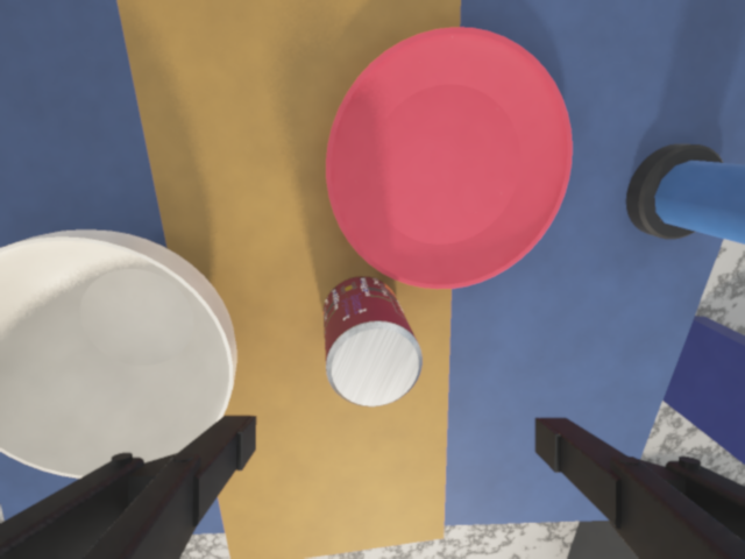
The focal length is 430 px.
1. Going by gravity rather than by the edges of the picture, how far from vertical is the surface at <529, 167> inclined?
71 deg.
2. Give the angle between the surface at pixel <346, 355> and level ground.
0 deg.
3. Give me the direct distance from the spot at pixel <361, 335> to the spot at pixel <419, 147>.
17.7 cm.
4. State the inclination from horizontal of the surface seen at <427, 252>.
20 deg.
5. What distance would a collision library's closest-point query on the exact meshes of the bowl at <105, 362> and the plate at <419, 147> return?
11.5 cm.
